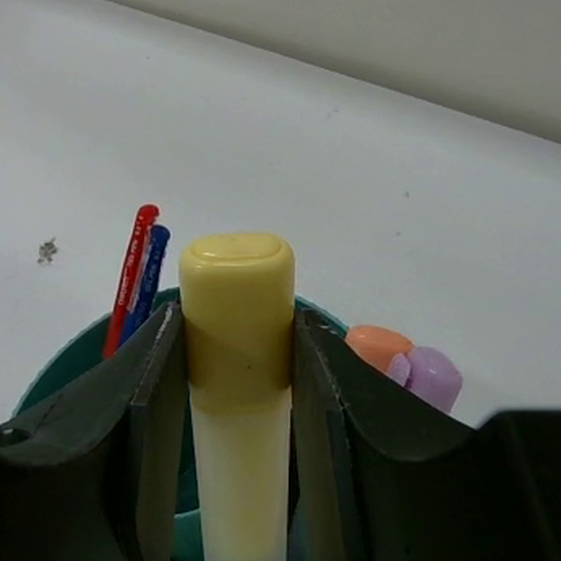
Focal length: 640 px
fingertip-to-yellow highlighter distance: 0.025 meters
